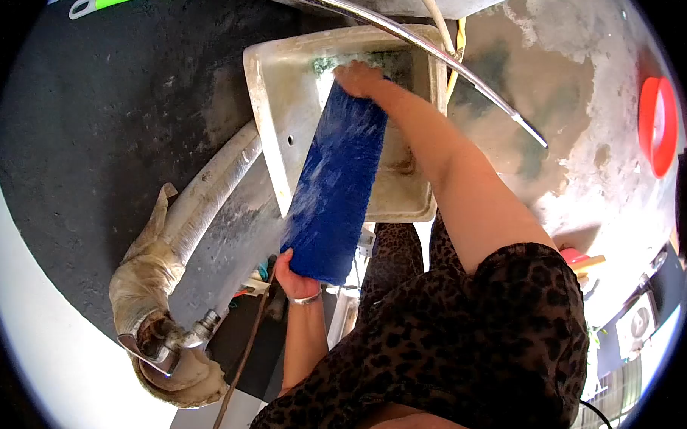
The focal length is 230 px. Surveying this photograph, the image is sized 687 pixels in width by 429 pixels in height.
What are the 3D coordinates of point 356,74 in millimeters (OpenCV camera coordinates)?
(27, -273, 396)

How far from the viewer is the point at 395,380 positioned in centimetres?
16.3

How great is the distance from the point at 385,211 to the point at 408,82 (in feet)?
1.245

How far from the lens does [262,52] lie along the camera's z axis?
359 mm

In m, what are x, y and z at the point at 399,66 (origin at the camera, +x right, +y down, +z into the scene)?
(0.163, -0.420, 0.550)

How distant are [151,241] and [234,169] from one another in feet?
0.687

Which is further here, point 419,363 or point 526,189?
point 526,189

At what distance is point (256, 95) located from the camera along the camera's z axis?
41.0 centimetres

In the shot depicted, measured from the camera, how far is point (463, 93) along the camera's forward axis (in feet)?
2.427

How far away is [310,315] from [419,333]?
9.32 inches

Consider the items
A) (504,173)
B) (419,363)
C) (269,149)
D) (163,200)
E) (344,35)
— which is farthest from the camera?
(504,173)

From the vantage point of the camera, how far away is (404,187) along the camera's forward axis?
25.86 inches

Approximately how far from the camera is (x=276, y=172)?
0.520 m

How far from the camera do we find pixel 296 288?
1.257 ft

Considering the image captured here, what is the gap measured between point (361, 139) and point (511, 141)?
822 millimetres

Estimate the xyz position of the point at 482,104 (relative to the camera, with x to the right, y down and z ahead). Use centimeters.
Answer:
(56.9, -43.8, 74.2)

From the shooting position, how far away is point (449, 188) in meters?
0.265

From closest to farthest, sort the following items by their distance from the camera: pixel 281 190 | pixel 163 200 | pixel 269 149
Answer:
1. pixel 163 200
2. pixel 269 149
3. pixel 281 190

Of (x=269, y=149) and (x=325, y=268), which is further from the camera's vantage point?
(x=269, y=149)

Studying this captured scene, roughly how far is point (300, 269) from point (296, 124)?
359 mm

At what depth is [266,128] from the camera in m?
0.454

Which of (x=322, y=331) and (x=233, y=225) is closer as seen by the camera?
(x=322, y=331)

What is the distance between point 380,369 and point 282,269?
0.248m
